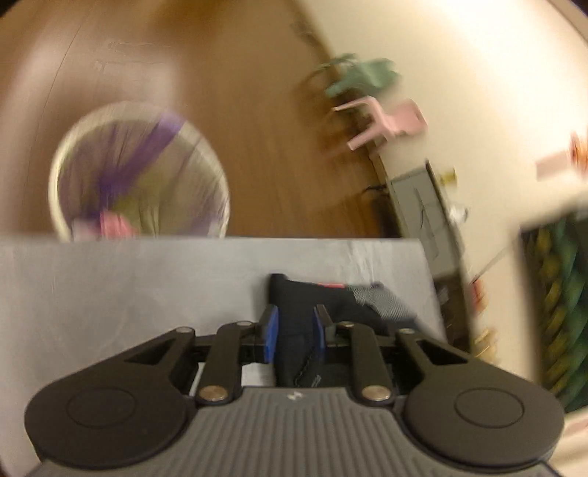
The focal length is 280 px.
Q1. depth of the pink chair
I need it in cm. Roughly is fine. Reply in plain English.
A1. The pink chair sits about 187 centimetres away.

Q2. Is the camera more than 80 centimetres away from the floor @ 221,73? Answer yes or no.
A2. Yes.

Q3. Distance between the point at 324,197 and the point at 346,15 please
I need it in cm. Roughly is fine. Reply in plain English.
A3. Around 233 centimetres, point to point.

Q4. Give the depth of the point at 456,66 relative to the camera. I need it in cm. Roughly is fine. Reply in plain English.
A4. Roughly 157 centimetres from the viewpoint.

